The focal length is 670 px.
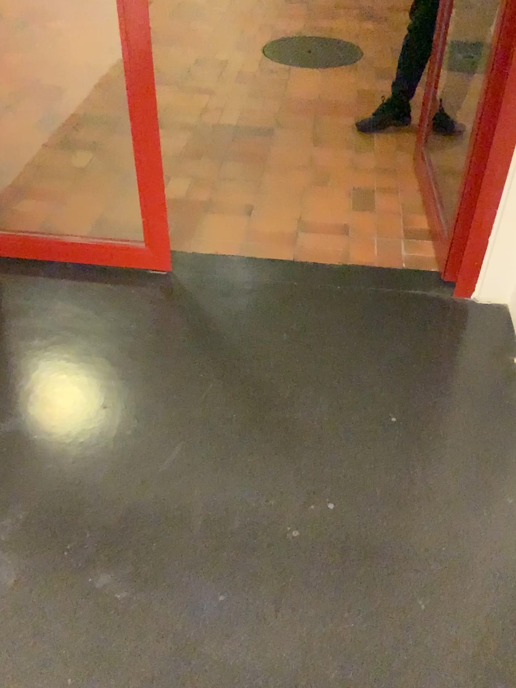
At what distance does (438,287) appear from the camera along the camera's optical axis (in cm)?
239

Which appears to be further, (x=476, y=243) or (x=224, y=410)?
(x=476, y=243)

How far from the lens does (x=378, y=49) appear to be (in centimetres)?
475

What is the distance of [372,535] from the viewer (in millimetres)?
1597

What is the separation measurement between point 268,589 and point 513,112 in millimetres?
1448

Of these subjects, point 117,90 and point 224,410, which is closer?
point 224,410

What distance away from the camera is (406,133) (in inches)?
135

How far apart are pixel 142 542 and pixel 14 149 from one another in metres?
2.15

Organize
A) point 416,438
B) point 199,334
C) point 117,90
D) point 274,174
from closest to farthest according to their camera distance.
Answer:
point 416,438
point 199,334
point 274,174
point 117,90

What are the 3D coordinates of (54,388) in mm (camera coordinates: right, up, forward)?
(-601, -131, 1975)

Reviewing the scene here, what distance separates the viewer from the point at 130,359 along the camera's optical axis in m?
2.08

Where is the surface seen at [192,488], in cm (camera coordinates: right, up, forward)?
(-17, -37, 170)

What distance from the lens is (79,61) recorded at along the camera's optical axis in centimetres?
431

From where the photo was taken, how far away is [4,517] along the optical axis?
5.30 feet

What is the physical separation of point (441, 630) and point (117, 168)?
242 centimetres

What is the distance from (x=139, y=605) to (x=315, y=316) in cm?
114

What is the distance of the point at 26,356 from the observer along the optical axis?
6.83ft

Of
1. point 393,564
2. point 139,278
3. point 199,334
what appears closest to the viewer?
point 393,564

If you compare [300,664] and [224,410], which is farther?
[224,410]

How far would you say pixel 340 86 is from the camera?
3.98m

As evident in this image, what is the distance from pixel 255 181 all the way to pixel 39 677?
221 cm

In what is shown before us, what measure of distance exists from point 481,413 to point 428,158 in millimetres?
1696

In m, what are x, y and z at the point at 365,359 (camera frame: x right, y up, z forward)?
(0.34, -0.05, 2.09)
